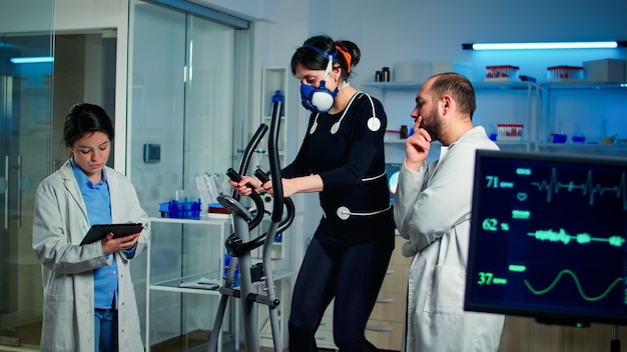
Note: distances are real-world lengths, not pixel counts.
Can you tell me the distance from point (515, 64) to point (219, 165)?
215 centimetres

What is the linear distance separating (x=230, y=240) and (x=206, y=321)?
275 centimetres

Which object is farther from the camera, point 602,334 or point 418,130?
point 602,334

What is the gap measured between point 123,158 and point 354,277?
7.17ft

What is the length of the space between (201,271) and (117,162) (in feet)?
3.42

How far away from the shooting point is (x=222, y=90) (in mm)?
5441

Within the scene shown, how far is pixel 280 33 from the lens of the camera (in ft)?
18.4

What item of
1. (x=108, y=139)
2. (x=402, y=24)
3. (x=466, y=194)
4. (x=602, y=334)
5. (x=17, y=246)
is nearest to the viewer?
(x=466, y=194)

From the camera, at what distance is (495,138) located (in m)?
5.36

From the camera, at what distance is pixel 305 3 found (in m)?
5.53

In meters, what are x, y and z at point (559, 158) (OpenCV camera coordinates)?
(0.43, -0.03, 1.40)

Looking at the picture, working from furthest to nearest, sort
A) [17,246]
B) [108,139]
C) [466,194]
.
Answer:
[17,246] → [108,139] → [466,194]

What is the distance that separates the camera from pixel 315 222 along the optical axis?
5.83m

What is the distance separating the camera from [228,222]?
461 cm

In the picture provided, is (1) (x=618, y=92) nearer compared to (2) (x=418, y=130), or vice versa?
(2) (x=418, y=130)

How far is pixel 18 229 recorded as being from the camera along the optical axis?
12.9ft

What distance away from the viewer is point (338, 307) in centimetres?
276

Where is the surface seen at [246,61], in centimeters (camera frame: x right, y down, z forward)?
(-47, -80, 559)

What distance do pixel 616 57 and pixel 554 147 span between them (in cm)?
72

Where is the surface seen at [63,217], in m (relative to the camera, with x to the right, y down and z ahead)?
(-0.87, 0.14, 2.79)

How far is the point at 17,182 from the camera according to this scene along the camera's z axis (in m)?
3.90

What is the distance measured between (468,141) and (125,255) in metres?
1.31

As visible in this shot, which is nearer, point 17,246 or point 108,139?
point 108,139
